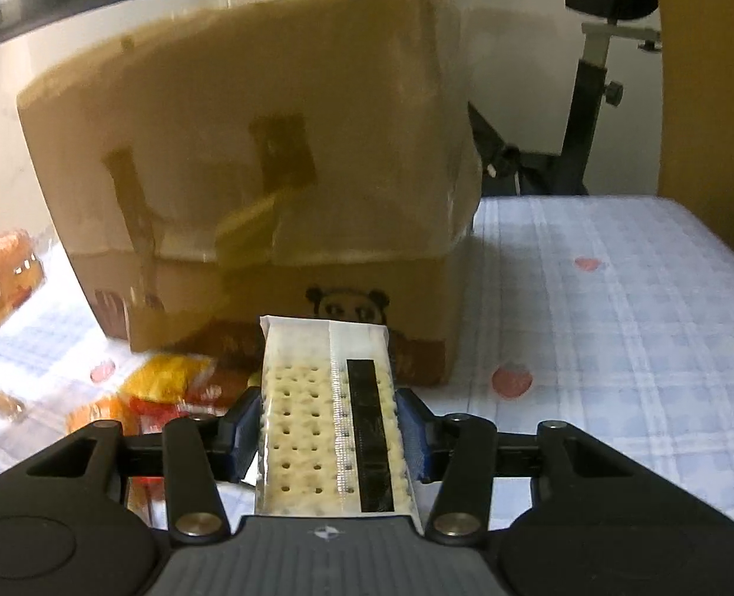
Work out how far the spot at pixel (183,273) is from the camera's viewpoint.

248 mm

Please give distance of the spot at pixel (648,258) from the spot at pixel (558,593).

381 mm

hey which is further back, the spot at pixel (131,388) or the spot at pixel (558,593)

the spot at pixel (131,388)

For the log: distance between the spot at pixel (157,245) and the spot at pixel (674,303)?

368 mm

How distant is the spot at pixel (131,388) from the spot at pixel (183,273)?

81 mm

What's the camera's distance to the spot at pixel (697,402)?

199 mm

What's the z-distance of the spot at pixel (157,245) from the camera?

244 mm

